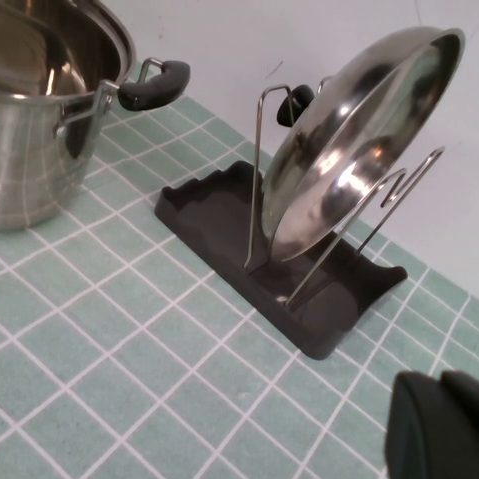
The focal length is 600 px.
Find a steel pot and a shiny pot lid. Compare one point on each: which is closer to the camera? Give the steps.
Steel pot: pixel (22, 105), depth: about 35.5 cm
Shiny pot lid: pixel (302, 179), depth: about 40.4 cm
Comparison: 35.5 < 40.4
Closer to the camera: steel pot
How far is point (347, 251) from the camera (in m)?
0.588
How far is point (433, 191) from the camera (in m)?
0.603
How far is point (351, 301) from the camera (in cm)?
56.3
